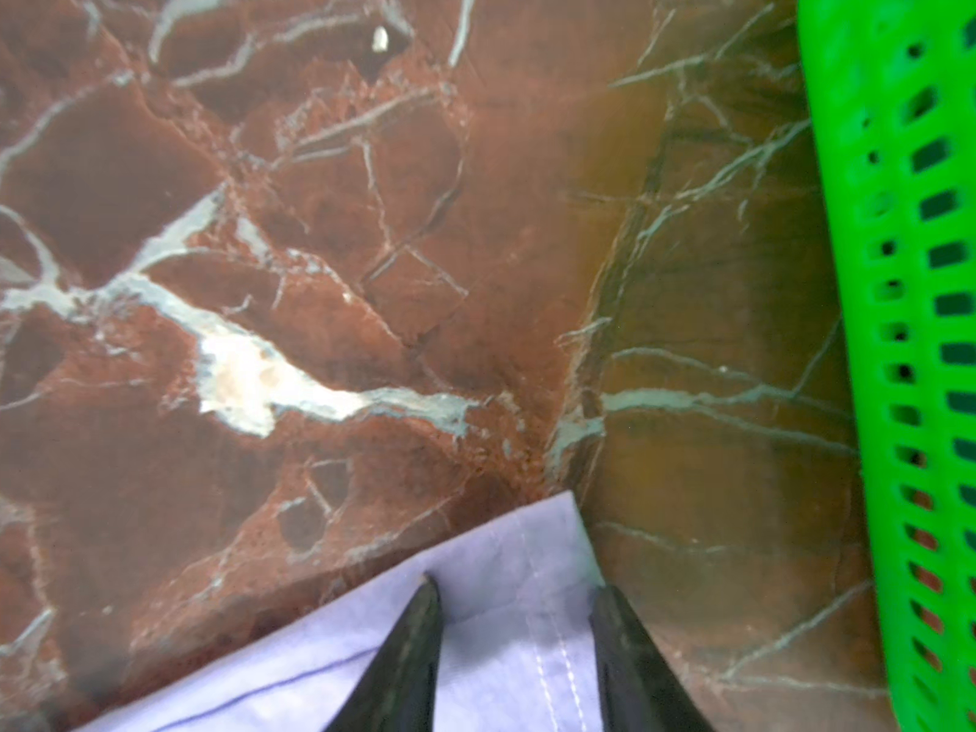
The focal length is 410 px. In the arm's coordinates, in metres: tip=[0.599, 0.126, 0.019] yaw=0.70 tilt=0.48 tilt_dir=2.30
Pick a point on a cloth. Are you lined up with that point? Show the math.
Cloth: at (518, 577)
Where the gripper would land: (508, 598)
Gap right in the image: about 0.002 m
Gap up in the image: about 0.004 m
Image right, in the arm's axes = (cos(yaw), sin(yaw)) = (cos(0.70), sin(0.70)) = (0.765, 0.644)
Image up, in the arm's axes = (-sin(yaw), cos(yaw)) = (-0.644, 0.765)
Move = gap right * image right + gap up * image up = 0.002 * (0.765, 0.644) + 0.004 * (-0.644, 0.765) = (-0.001, 0.004) m
New position = tip + move = (0.599, 0.126) + (-0.001, 0.004) = (0.598, 0.130) m
Length of the move = sqrt((-0.001)^2 + 0.004^2) = 0.004 m
Lined up (within 0.02 m)? 0.004 < 0.02, so yes
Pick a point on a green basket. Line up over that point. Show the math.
Green basket: at (961, 95)
Where the gripper would land: (508, 598)
Gap right in the image: about 0.064 m
Gap up in the image: about 0.086 m
Image right, in the arm's axes = (cos(yaw), sin(yaw)) = (cos(0.70), sin(0.70)) = (0.765, 0.644)
Image up, in the arm's axes = (-sin(yaw), cos(yaw)) = (-0.644, 0.765)
Move = gap right * image right + gap up * image up = 0.064 * (0.765, 0.644) + 0.086 * (-0.644, 0.765) = (-0.006, 0.107) m
New position = tip + move = (0.599, 0.126) + (-0.006, 0.107) = (0.593, 0.233) m
Length of the move = sqrt((-0.006)^2 + 0.107^2) = 0.107 m
Already lined up (within 0.02 m)? 0.107 >= 0.02, so no
